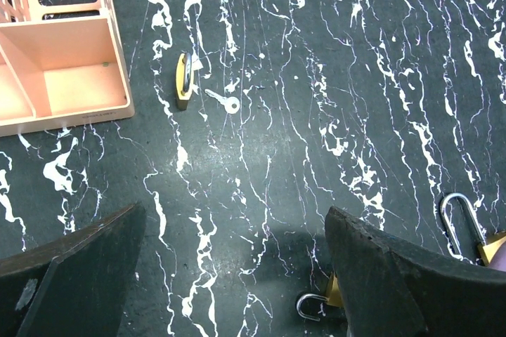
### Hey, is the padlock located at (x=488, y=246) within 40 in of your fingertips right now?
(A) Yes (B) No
(A) Yes

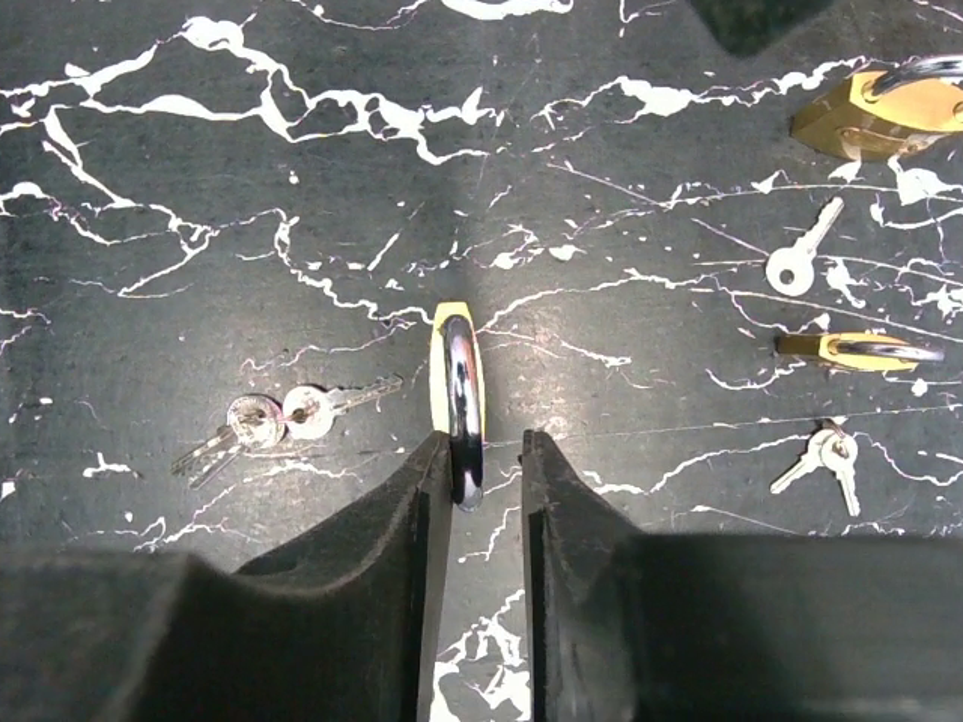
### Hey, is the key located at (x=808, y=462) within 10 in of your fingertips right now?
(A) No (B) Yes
(B) Yes

